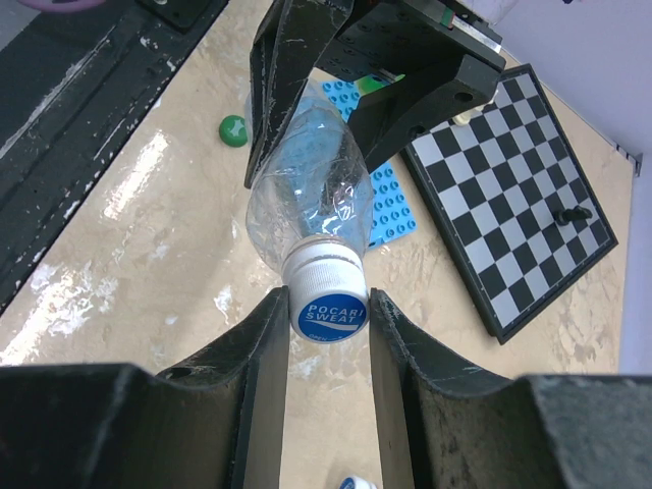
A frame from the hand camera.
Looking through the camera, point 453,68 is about 162 millimeters away.
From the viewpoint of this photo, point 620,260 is 646 millimeters away.
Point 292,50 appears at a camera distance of 160 millimeters.
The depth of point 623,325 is 613 millimeters.
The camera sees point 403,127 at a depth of 194 millimeters.
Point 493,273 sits 484 millimeters from the camera.
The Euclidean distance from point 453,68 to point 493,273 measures 368 millimeters.
